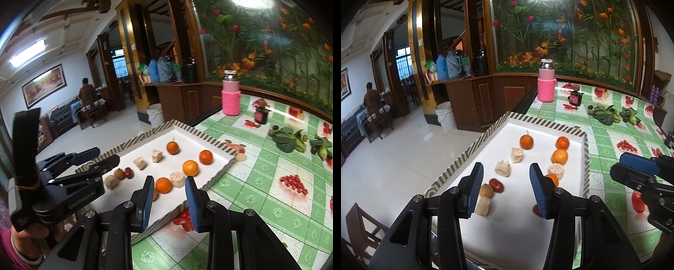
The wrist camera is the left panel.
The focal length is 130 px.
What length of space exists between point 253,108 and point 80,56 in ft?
17.586

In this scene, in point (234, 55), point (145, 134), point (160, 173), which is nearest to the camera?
point (160, 173)

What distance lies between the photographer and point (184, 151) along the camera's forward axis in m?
0.327

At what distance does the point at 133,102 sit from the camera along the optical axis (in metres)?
3.939

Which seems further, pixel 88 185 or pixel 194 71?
pixel 194 71

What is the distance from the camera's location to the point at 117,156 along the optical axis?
0.588 ft

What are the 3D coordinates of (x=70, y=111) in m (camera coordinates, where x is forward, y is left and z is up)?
(3.338, 3.322, 1.235)

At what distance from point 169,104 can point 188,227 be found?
1608 millimetres

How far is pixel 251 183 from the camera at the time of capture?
22.0 centimetres

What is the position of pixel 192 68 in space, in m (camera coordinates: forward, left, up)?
(1.232, -0.289, 0.900)

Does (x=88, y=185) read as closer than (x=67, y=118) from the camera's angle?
Yes

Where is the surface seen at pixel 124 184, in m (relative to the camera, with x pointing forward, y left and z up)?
(0.263, 0.095, -0.081)

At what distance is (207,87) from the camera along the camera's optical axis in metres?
1.285

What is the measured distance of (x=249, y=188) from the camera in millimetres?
214

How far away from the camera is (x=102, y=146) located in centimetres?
197.2

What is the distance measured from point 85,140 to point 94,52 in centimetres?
352.1

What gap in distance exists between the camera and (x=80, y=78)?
3312 mm

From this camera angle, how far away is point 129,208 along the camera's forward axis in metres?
0.073

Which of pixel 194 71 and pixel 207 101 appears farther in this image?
pixel 207 101

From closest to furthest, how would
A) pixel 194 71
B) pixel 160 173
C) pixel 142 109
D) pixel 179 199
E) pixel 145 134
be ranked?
1. pixel 179 199
2. pixel 160 173
3. pixel 145 134
4. pixel 194 71
5. pixel 142 109

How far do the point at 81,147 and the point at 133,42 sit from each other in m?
2.111

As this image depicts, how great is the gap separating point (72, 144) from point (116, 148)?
2854 millimetres

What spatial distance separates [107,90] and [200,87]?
3.021 m
